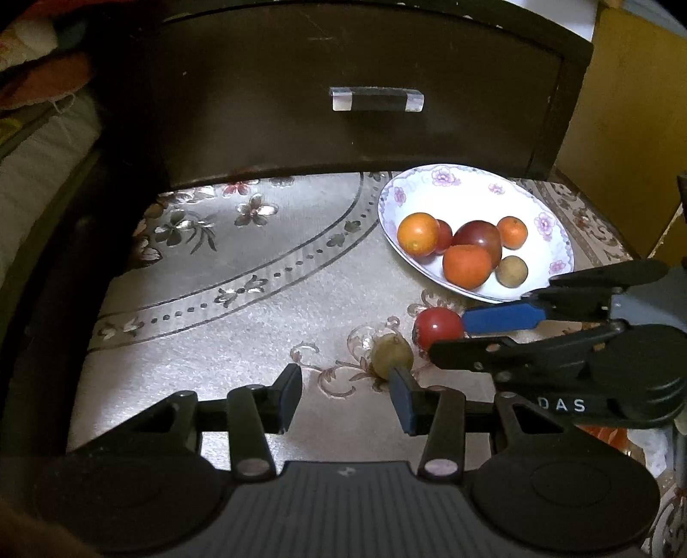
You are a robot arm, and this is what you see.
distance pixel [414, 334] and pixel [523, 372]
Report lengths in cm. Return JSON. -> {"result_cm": 9.1}
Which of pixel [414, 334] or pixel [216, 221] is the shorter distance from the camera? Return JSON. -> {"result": "pixel [414, 334]"}
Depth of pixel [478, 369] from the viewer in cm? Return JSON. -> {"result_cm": 15.1}
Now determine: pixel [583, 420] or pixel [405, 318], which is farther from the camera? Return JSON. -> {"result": "pixel [405, 318]"}
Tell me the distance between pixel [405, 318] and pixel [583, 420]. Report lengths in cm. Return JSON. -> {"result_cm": 14.2}
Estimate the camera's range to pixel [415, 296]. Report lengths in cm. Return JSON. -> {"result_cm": 23.5}
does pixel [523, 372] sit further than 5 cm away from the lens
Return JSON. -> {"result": true}
